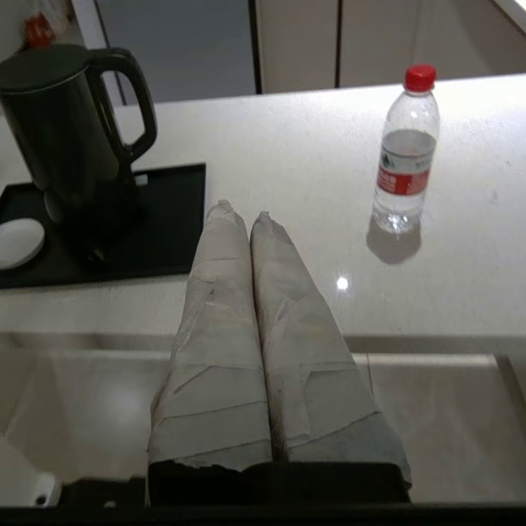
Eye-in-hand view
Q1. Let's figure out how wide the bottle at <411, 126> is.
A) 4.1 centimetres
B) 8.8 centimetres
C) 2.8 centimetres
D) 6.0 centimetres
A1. D) 6.0 centimetres

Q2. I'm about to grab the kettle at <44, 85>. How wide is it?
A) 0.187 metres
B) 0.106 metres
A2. A) 0.187 metres

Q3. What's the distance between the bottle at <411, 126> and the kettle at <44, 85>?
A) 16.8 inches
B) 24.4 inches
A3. A) 16.8 inches

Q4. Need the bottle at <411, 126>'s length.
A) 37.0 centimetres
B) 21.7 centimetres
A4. B) 21.7 centimetres

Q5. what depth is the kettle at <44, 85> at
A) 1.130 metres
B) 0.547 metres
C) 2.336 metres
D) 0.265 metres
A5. B) 0.547 metres

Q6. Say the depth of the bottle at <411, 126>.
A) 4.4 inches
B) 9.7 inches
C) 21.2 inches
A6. C) 21.2 inches

